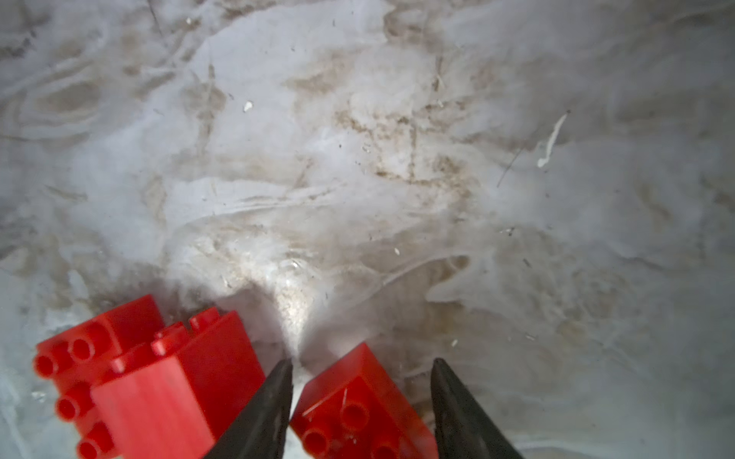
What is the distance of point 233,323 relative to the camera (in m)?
0.101

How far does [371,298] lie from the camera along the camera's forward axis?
10.1 centimetres

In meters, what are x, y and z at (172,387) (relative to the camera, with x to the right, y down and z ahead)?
(-0.057, 0.045, 0.077)

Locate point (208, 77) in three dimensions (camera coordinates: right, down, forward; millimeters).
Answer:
(-58, -53, 97)

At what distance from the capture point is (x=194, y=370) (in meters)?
0.080

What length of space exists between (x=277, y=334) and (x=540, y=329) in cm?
10.2

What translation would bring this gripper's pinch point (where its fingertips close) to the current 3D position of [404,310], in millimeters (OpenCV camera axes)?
(18, -20, 6)

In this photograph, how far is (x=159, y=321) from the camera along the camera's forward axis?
4.22 inches

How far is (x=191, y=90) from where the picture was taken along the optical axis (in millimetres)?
99

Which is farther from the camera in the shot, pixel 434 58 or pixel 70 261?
pixel 70 261

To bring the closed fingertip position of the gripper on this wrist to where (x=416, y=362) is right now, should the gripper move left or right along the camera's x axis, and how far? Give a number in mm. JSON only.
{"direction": "right", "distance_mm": 23}

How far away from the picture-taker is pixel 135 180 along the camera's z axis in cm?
10.4

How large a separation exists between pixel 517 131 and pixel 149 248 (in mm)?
149

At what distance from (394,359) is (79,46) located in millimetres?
169

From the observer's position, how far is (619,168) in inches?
3.51

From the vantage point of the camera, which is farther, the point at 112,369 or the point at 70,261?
the point at 70,261

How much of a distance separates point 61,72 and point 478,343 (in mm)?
192

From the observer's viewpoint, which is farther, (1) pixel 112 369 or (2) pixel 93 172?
(2) pixel 93 172

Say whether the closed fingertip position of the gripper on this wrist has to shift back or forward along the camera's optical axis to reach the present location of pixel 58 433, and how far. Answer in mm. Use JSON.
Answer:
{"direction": "forward", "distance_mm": 27}

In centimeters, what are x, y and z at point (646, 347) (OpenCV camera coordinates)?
(10.4, 4.1, 9.4)

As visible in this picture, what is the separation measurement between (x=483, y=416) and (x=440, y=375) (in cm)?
1.8

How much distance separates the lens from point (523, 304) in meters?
0.096

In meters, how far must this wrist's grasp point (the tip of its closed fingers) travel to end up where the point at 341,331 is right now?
0.016

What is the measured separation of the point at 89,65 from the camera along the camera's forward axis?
0.331ft
